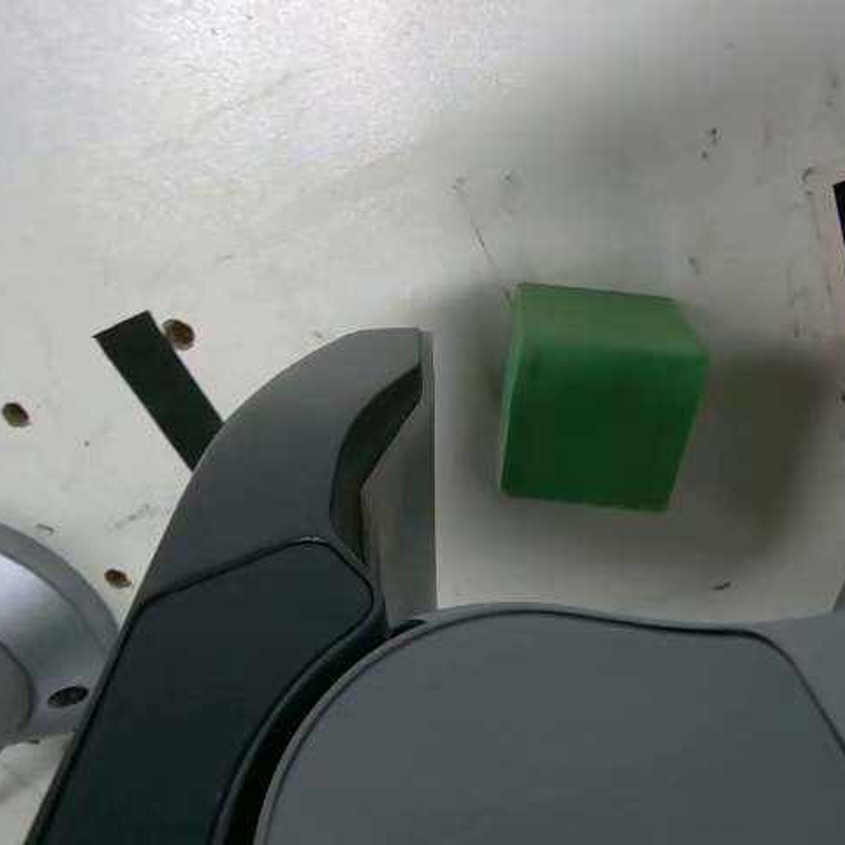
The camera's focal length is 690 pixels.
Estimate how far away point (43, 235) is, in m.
0.188
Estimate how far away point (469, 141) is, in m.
0.165
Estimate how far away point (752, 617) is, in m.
0.225
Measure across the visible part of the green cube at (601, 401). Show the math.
True size ≈ 5.3 cm
Edges: (591, 502), (614, 292)
Size in pixels = sqrt((614 - 591)^2 + (502 - 292)^2) = 211 px
